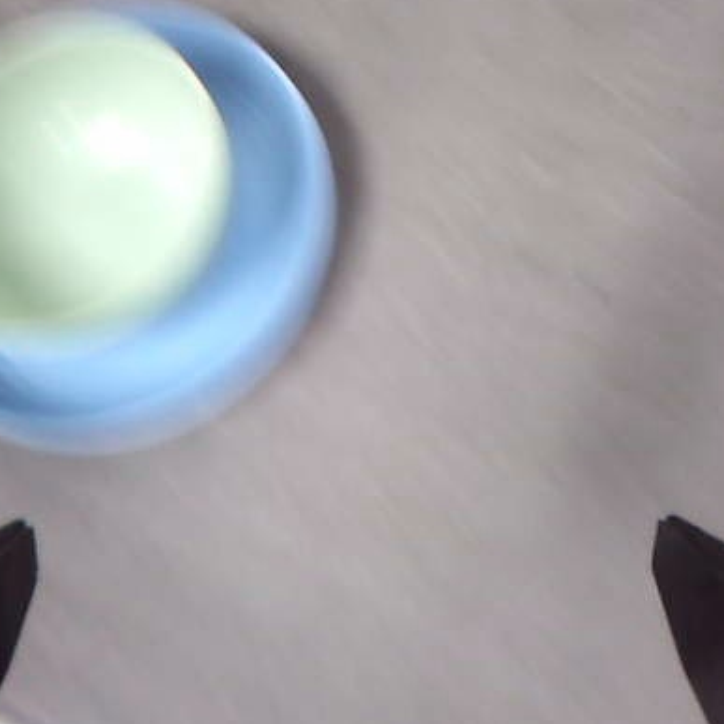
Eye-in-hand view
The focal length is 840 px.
[request] Relative to the gripper's current aim, how far over and up or down is the bowl at [64, 171]?
(a) 130 millimeters to the left, 5 millimeters up (b) 130 millimeters to the right, 5 millimeters up
[reply] a
[request] if the hand moves 700 millimeters straight ahead, does it still fall short of the bowl at [64, 171]
(a) No (b) Yes
[reply] a
